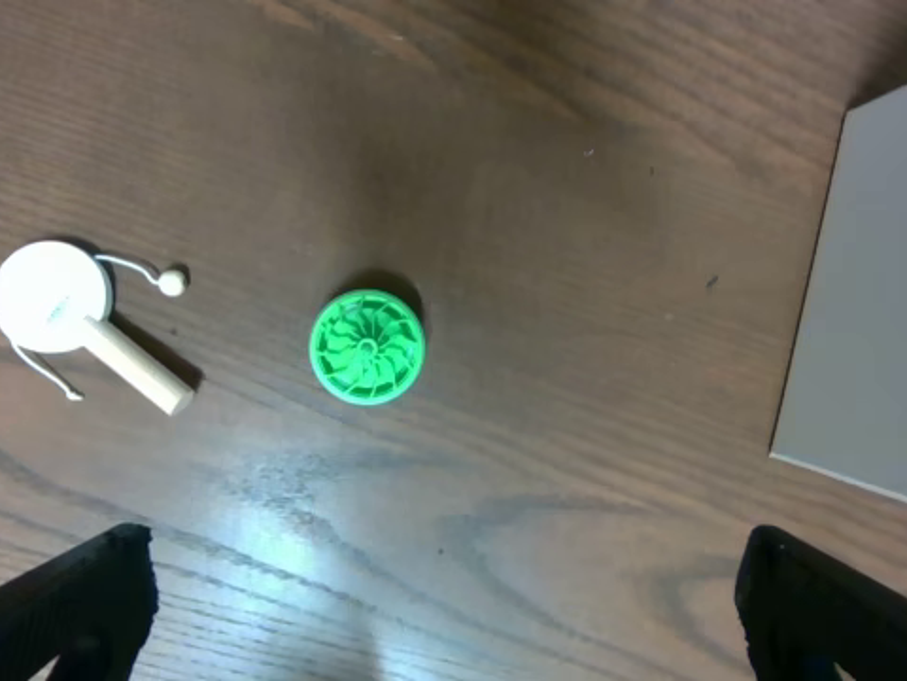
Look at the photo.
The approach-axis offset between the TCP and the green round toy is 17.9 centimeters.
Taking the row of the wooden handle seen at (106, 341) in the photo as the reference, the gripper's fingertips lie below it.
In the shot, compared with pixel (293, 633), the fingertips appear higher.
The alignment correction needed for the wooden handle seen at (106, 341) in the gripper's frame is 14.8 centimeters left and 4.9 centimeters down.
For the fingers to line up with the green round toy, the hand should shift 3.1 centimeters left.
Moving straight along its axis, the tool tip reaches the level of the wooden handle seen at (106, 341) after 17.6 centimeters.
